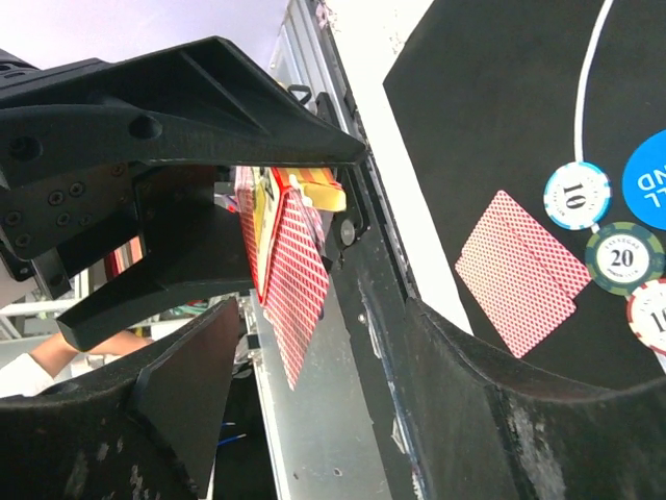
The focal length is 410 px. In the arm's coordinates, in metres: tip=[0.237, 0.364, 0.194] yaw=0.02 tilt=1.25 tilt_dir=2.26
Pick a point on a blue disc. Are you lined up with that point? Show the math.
Blue disc: at (643, 177)
Where the gripper would land if it went straight down: (320, 306)
Offset right in the picture ≈ 0.025 m
Offset up in the picture ≈ 0.054 m
Picture right, in the arm's axes = (cos(yaw), sin(yaw)) = (cos(0.02), sin(0.02)) = (1.000, 0.020)
Picture up, in the arm's axes = (-sin(yaw), cos(yaw)) = (-0.020, 1.000)
Move = offset right * picture right + offset up * picture up = 0.025 * (1.000, 0.020) + 0.054 * (-0.020, 1.000) = (0.024, 0.054) m
Target = tip + move = (0.237, 0.364) + (0.024, 0.054) = (0.261, 0.418) m
Distance to move = sqrt(0.024^2 + 0.054^2) = 0.059 m
Lined up (within 0.02 m)? 0.059 >= 0.02, so no
